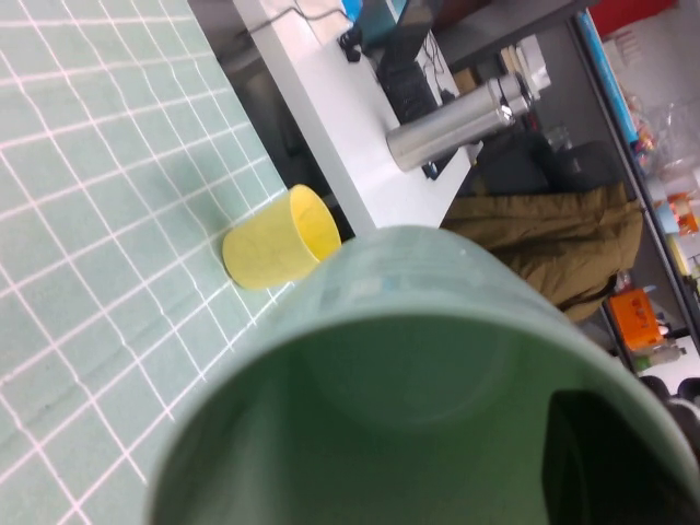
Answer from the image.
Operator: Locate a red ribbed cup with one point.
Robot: I can't answer that: there isn't a red ribbed cup in the photo.
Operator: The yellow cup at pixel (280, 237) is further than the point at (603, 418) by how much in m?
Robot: 0.427 m.
